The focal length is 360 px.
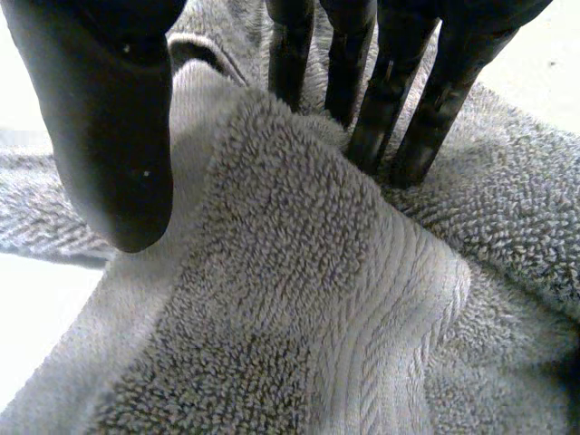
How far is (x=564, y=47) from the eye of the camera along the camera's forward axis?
539 mm

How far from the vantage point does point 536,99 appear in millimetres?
576

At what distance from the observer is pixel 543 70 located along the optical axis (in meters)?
0.563

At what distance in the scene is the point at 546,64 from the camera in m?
0.559

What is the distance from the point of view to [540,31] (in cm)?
55.9

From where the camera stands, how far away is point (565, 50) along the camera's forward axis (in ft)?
1.765
